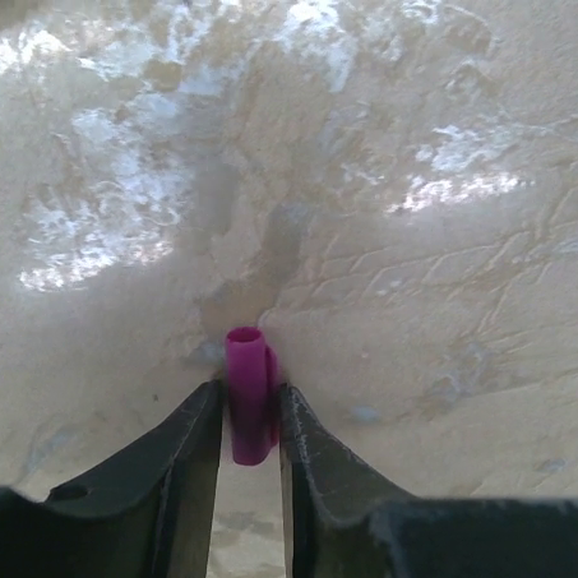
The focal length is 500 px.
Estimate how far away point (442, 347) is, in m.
0.146
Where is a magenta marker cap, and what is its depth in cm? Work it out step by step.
Position in the image: (248, 382)
Opposite edges: (229, 397), (274, 393)
Apparent size = sqrt((274 - 229)**2 + (397 - 393)**2) = 45 px
Real size ~ 1.3 cm
Depth = focal length * real size / apparent size = 500 * 1.3 / 45 = 14.4 cm
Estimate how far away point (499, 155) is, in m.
0.123
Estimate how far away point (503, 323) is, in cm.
14.3
